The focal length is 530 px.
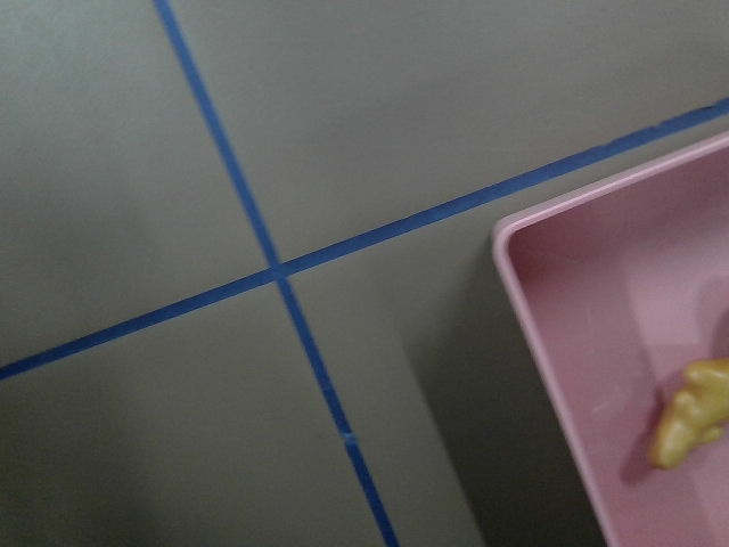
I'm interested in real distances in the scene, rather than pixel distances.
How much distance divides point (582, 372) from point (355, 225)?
0.187 metres

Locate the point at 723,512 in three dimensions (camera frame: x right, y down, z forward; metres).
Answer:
(0.255, 0.168, 0.374)

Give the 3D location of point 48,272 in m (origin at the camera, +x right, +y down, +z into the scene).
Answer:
(-0.241, -0.003, 0.403)

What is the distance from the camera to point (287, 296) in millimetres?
385

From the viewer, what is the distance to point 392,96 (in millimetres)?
350

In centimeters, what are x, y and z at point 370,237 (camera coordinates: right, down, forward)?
(0.4, -2.7, 37.0)

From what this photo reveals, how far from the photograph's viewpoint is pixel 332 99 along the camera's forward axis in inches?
13.96

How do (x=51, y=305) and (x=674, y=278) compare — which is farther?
(x=51, y=305)

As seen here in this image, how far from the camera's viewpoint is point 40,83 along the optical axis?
37.6 cm

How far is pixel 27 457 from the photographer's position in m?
0.437

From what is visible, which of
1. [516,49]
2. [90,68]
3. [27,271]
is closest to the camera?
[516,49]

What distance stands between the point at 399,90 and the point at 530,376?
0.217 m

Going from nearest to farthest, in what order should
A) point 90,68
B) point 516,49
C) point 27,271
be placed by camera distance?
1. point 516,49
2. point 90,68
3. point 27,271

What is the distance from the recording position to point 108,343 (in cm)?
40.9

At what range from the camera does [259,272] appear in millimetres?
384

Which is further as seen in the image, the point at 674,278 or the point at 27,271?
the point at 27,271

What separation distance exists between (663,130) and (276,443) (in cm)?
34.7

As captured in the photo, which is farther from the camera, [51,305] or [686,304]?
[51,305]

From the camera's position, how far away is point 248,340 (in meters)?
0.395

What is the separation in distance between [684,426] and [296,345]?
26.8 centimetres

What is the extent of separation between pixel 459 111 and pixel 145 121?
21.8cm

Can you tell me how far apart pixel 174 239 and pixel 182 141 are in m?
0.070

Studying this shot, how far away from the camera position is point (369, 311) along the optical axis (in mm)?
380
